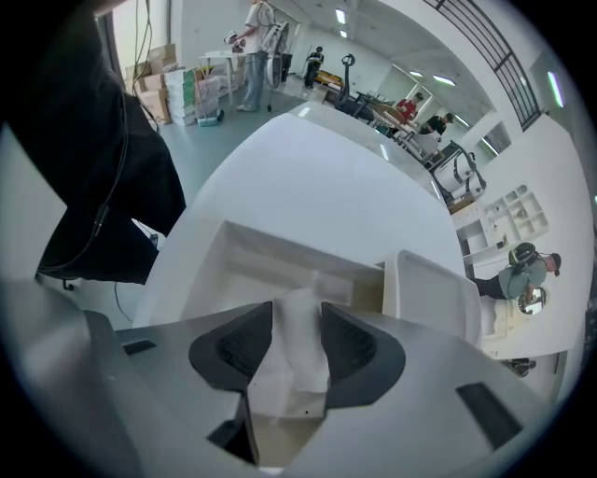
How far away does the spot at pixel (x=231, y=139) sit from the point where this was shot?
=> about 122.6 centimetres
Which has the larger distance to the camera, the spot at pixel (x=215, y=122) or the spot at pixel (x=341, y=126)?
=> the spot at pixel (x=215, y=122)
For this image, determine the depth of the spot at pixel (x=200, y=130).
=> about 113.7 centimetres
Tell me how far into the scene the spot at pixel (x=403, y=133) sits, measured from the camera.
=> about 180.8 centimetres
what depth is the spot at pixel (x=215, y=163) at
=> about 107.2 centimetres
Determine the distance from the spot at pixel (x=215, y=122) to the spot at pixel (x=215, y=118).
=> about 7.5 centimetres
